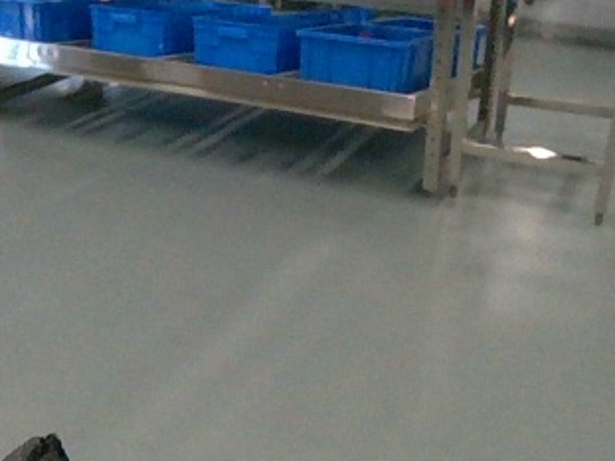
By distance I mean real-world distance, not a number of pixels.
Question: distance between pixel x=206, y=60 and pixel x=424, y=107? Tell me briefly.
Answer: The distance separating pixel x=206, y=60 and pixel x=424, y=107 is roughly 0.71 m.

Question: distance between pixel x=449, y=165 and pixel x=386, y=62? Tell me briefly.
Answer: The distance separating pixel x=449, y=165 and pixel x=386, y=62 is roughly 0.39 m.

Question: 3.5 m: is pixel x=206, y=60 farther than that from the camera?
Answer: no

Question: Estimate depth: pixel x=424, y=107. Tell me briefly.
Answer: The camera's distance to pixel x=424, y=107 comes out to 2.35 m.

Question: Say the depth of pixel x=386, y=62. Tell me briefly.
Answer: The photo places pixel x=386, y=62 at a depth of 2.31 m.

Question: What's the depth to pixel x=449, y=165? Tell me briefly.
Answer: The depth of pixel x=449, y=165 is 2.47 m.

